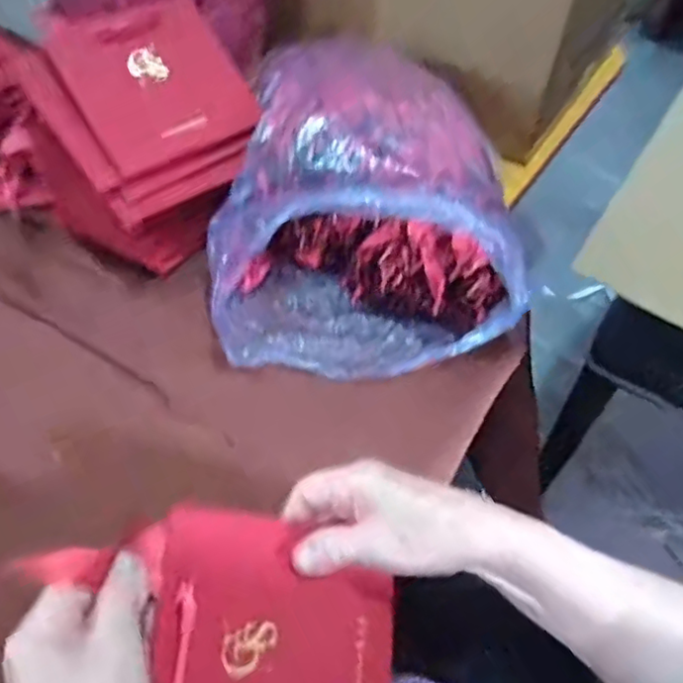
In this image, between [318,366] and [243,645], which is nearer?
[243,645]

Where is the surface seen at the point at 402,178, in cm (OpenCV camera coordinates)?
(4.9, -13.1, 51.1)

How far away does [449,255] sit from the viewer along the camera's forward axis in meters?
0.494

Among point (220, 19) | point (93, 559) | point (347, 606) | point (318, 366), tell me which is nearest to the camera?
point (93, 559)

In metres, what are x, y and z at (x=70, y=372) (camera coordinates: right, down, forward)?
(-0.224, 0.026, 0.522)

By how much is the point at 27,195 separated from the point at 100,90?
139 millimetres

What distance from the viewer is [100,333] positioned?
544 mm

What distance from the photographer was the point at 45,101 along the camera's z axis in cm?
51.9

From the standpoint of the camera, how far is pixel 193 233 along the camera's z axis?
0.576 metres

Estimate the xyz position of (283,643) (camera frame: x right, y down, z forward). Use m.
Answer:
(-0.033, 0.170, 0.356)

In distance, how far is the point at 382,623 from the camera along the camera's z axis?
37.9 cm

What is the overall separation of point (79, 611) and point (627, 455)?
92.4 cm

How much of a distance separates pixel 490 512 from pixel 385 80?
39.9cm

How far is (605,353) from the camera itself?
629 millimetres

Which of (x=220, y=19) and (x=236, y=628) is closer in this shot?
(x=236, y=628)

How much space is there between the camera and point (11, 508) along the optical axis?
0.457 metres

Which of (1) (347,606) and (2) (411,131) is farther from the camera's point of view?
(2) (411,131)

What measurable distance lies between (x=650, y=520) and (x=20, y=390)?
0.941 metres

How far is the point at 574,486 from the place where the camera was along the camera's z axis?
1071 mm

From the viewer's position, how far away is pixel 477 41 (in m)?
1.029

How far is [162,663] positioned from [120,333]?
0.980 ft

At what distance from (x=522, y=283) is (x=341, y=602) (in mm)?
263

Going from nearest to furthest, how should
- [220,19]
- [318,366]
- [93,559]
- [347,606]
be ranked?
[93,559]
[347,606]
[318,366]
[220,19]
